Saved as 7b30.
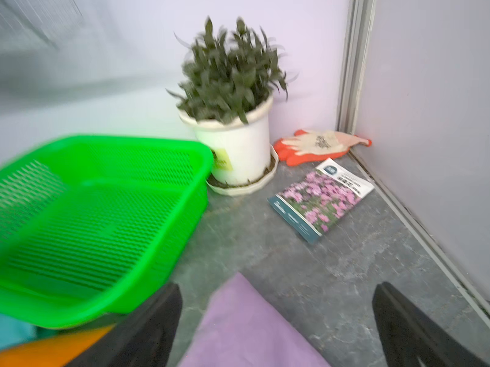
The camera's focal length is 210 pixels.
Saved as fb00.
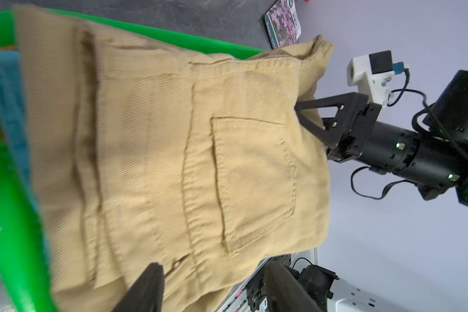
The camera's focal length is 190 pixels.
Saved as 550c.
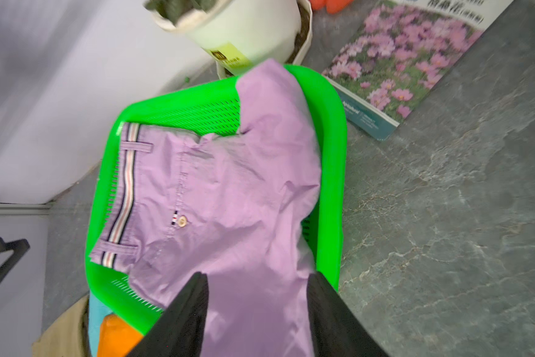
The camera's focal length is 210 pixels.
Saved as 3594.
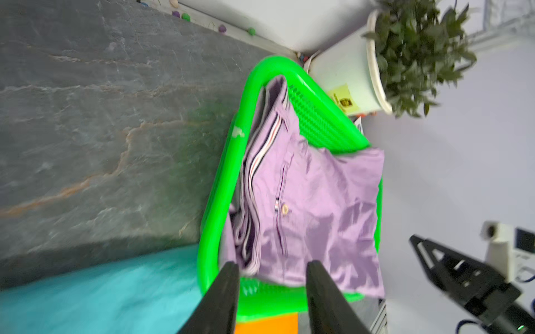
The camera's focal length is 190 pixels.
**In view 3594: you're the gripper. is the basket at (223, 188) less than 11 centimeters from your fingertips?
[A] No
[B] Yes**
[B]

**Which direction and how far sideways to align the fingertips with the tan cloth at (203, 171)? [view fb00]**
0.6 centimeters to the left

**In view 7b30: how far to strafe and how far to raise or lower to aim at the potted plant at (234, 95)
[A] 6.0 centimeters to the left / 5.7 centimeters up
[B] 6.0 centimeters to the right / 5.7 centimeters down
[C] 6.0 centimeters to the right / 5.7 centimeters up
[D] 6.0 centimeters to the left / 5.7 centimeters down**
[A]

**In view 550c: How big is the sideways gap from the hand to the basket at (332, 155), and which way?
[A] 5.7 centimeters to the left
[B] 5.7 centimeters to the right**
[B]

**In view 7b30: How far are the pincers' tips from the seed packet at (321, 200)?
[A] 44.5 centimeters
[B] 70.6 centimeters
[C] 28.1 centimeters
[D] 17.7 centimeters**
[C]

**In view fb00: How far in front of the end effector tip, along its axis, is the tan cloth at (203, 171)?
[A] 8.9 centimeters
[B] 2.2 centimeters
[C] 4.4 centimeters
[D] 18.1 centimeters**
[A]

